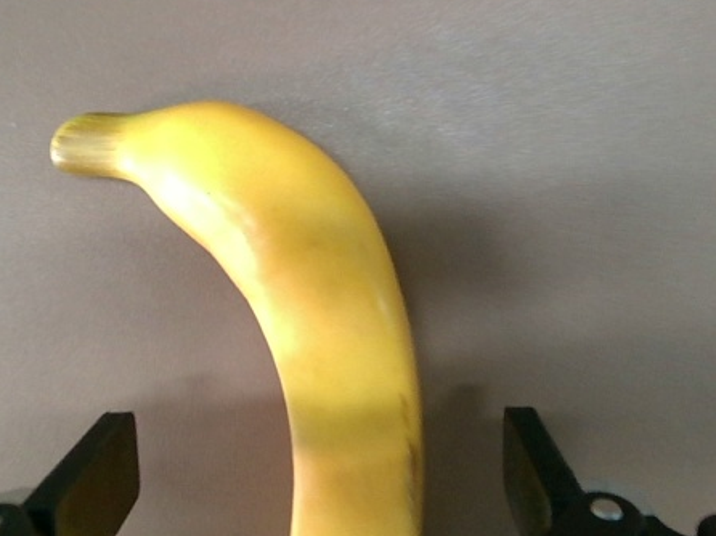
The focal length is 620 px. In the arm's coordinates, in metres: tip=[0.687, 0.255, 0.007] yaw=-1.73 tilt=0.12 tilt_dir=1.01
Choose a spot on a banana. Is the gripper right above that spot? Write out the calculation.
Banana: at (246, 185)
Where the gripper would land: (323, 423)
Gap right in the image: about -0.014 m
Gap up in the image: about 0.064 m
Image right, in the arm's axes = (cos(yaw), sin(yaw)) = (cos(-1.73), sin(-1.73)) = (-0.159, -0.987)
Image up, in the arm's axes = (-sin(yaw), cos(yaw)) = (0.987, -0.159)
Move = gap right * image right + gap up * image up = -0.014 * (-0.159, -0.987) + 0.064 * (0.987, -0.159) = (0.065, 0.004) m
Target = tip + move = (0.687, 0.255) + (0.065, 0.004) = (0.752, 0.259) m
Length of the move = sqrt(0.065^2 + 0.004^2) = 0.065 m
Lined up (within 0.02 m)? 0.065 >= 0.02, so no
